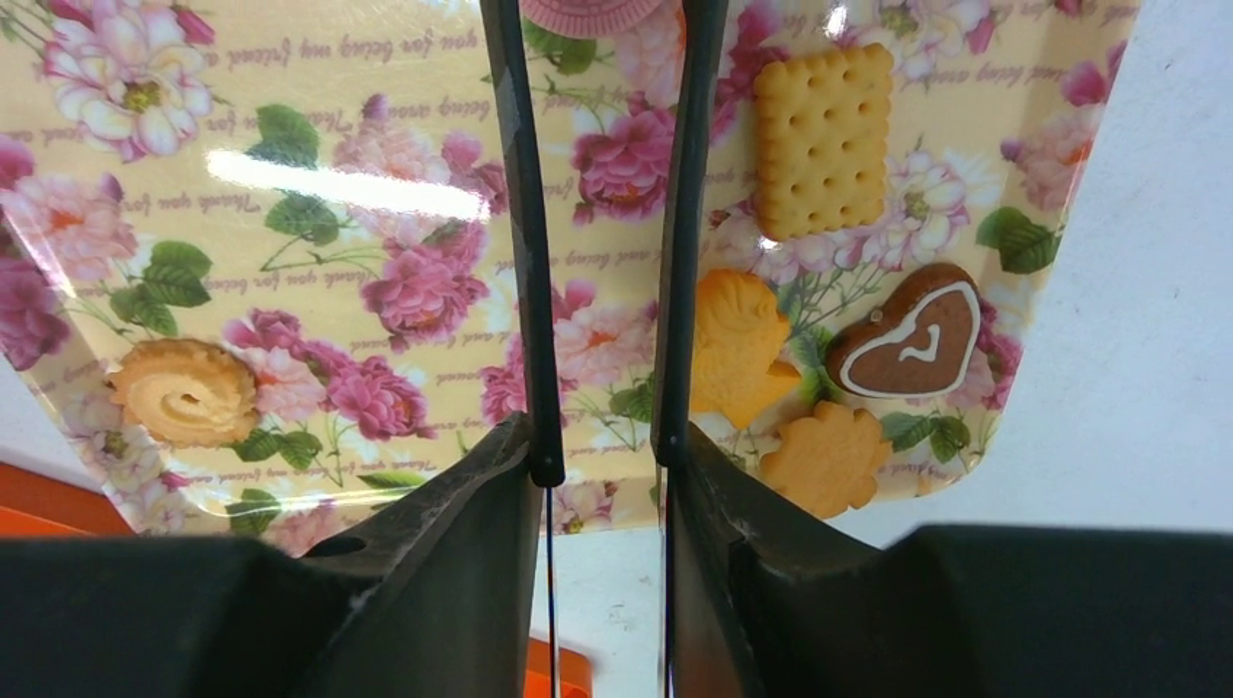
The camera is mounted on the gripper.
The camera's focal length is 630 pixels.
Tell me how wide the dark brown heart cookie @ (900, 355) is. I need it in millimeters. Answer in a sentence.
In reality, the dark brown heart cookie @ (900, 355) is 46 mm wide.
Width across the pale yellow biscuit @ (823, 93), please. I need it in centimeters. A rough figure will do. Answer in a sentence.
The pale yellow biscuit @ (823, 93) is roughly 3 cm across.
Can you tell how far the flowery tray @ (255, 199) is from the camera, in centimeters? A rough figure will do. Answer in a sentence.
The camera is separated from the flowery tray @ (255, 199) by 17 cm.
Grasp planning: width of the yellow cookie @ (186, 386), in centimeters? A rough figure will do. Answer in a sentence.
Measured across, the yellow cookie @ (186, 386) comes to 4 cm.
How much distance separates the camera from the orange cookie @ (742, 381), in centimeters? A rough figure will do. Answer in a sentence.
The orange cookie @ (742, 381) sits 19 cm from the camera.
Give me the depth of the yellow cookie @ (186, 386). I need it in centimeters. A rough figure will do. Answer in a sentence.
In this image, the depth of the yellow cookie @ (186, 386) is roughly 19 cm.
